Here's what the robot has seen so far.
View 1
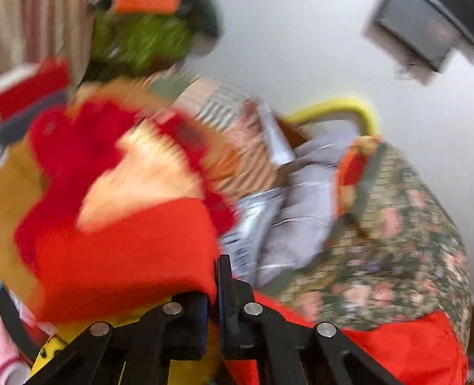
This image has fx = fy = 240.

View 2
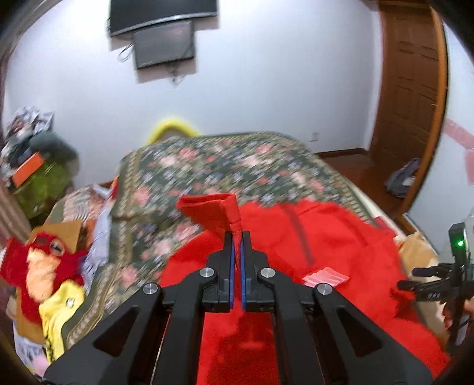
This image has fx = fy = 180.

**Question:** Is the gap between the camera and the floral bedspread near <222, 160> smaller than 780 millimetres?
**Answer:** Yes.

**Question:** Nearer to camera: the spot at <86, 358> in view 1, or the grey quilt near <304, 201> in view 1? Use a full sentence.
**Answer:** Between the spot at <86, 358> in view 1 and the grey quilt near <304, 201> in view 1, the one more in the foreground is the spot at <86, 358> in view 1.

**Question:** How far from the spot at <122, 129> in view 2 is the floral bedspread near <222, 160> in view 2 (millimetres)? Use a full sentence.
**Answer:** The distance from the floral bedspread near <222, 160> in view 2 to the spot at <122, 129> in view 2 is 953 millimetres.

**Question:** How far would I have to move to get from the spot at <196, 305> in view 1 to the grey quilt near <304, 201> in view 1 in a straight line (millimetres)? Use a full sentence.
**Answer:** The grey quilt near <304, 201> in view 1 lies at a distance from the spot at <196, 305> in view 1 of about 299 millimetres.

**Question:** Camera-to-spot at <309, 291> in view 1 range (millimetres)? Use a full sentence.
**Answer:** From where the picture was taken, the spot at <309, 291> in view 1 is about 304 millimetres away.

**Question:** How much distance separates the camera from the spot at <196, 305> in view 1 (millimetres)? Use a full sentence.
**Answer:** Measured from the camera, the spot at <196, 305> in view 1 is 82 millimetres away.

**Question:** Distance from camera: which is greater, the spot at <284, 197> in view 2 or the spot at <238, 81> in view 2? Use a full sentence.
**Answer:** Of the two, the spot at <284, 197> in view 2 and the spot at <238, 81> in view 2, the farther is the spot at <238, 81> in view 2.

